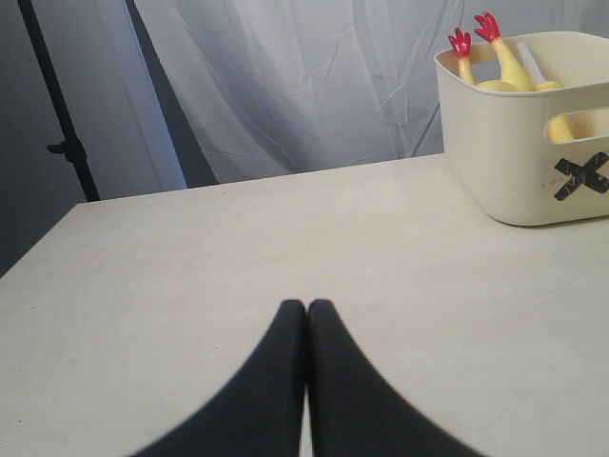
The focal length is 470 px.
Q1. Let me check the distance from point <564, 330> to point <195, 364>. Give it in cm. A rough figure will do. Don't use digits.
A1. Thirty centimetres.

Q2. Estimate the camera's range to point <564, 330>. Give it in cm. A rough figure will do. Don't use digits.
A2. Thirty-seven centimetres.

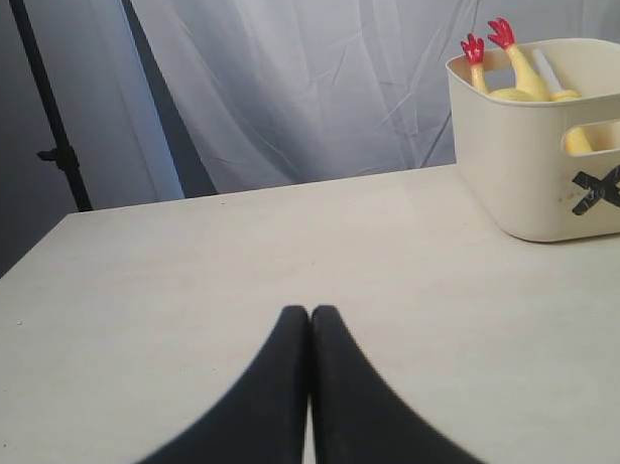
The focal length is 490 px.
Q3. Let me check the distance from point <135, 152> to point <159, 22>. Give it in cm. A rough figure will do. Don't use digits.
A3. Thirty-five centimetres.

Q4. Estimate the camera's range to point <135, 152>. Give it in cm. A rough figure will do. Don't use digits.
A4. One hundred ten centimetres.

